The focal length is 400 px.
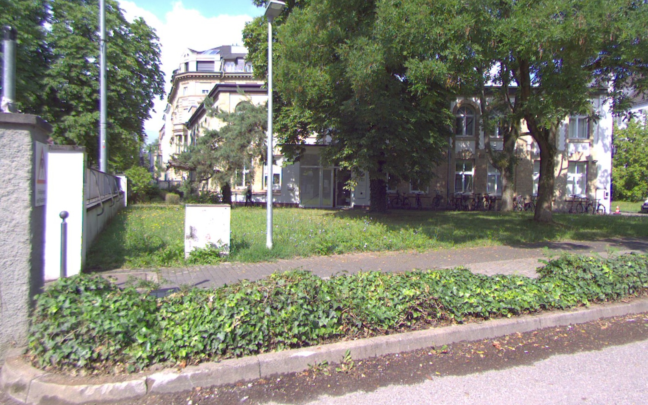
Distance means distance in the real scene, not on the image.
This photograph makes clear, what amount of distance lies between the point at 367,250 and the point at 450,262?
1817 millimetres

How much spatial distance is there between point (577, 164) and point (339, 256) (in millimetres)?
25495

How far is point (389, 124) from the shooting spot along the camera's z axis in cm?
1299

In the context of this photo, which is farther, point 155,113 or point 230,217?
point 155,113

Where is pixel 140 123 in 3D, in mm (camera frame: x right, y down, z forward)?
(-13687, -5651, 29609)

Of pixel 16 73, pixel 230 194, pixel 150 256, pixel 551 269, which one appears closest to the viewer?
pixel 551 269

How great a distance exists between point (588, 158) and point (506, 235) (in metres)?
20.1

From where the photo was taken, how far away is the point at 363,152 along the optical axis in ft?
44.4

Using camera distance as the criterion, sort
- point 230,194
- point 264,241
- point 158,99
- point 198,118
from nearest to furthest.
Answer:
point 264,241, point 230,194, point 158,99, point 198,118

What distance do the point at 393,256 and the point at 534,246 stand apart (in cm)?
379

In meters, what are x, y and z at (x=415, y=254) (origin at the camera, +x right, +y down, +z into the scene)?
(1.86, 1.02, 8.24)

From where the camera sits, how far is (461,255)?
7.87m

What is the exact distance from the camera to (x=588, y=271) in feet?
17.6

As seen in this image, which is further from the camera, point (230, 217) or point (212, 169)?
point (212, 169)

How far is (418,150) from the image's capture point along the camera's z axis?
15.4 meters

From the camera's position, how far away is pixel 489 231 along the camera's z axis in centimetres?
1087

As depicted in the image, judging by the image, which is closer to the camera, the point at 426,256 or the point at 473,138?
the point at 426,256

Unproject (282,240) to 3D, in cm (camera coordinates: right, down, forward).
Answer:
(-87, 75, 833)

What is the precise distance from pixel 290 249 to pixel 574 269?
15.8 ft

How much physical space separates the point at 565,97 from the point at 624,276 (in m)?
3.21

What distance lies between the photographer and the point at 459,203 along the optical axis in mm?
24893

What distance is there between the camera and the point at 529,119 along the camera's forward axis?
11.7 m

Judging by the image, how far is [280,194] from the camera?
83.4ft
